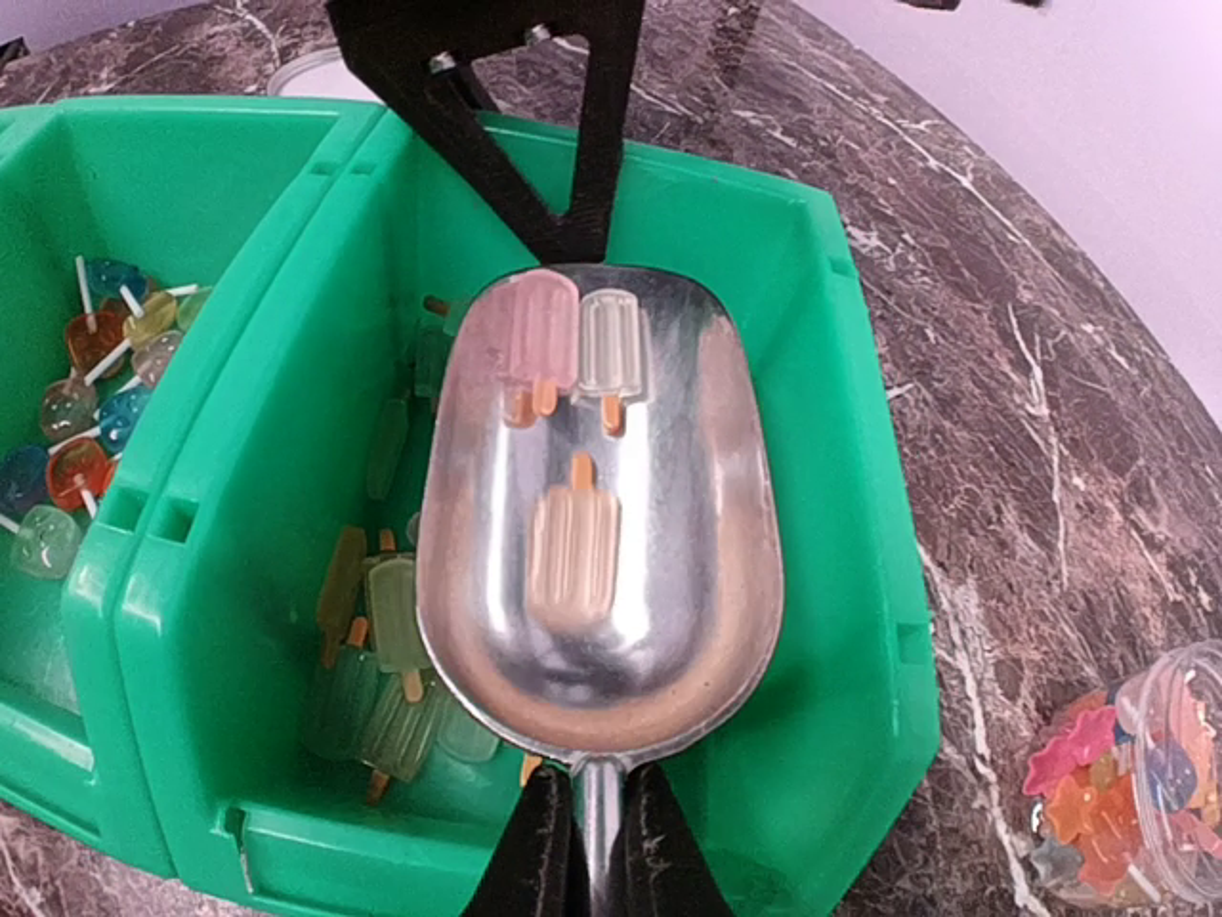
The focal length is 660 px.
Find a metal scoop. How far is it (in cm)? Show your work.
Location: (600, 591)
Opposite edges: (419, 591), (781, 591)
Span in the image = 781 - 419 = 362 px
Real span ≈ 5.6 cm
Distance = focal length × real span / span in the image = 660 × 5.6 / 362 = 10.2 cm
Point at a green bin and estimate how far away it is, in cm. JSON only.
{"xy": [270, 826], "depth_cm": 8.9}
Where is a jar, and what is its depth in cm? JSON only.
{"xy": [1121, 772], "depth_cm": 13.3}
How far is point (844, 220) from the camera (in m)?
0.308
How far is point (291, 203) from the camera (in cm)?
12.0
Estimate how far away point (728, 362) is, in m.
0.118
